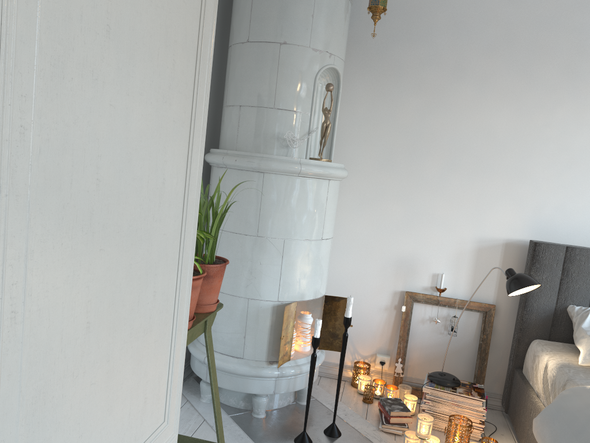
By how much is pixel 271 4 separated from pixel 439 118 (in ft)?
3.94

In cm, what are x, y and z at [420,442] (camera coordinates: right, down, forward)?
(64, 107, 258)

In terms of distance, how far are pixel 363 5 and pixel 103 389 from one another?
2891 mm

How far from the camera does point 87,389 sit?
2.11 ft

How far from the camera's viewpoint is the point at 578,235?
9.60ft

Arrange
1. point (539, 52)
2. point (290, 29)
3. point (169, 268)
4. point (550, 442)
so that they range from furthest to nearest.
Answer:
point (539, 52) → point (290, 29) → point (550, 442) → point (169, 268)

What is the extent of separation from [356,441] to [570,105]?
216 centimetres

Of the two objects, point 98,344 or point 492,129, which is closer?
point 98,344

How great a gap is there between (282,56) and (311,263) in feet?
3.36

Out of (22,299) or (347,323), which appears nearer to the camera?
(22,299)

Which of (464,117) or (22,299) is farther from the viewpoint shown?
(464,117)

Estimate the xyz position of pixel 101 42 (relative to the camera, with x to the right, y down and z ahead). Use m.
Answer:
(-0.22, -0.21, 0.57)

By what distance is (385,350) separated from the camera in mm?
3215

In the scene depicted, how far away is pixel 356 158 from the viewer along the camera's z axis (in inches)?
123

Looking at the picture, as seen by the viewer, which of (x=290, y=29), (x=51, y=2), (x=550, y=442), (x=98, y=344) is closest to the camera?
(x=51, y=2)

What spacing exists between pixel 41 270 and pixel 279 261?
6.59ft

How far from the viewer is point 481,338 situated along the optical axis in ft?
10.0

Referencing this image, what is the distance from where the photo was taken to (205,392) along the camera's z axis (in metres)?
2.72

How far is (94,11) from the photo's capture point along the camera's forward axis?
0.55m

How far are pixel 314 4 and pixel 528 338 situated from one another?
83.6 inches

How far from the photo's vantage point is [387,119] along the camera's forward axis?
307cm

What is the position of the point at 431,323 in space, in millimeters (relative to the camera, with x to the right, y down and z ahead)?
(841, 571, 3141)

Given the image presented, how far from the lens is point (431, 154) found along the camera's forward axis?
3040 millimetres
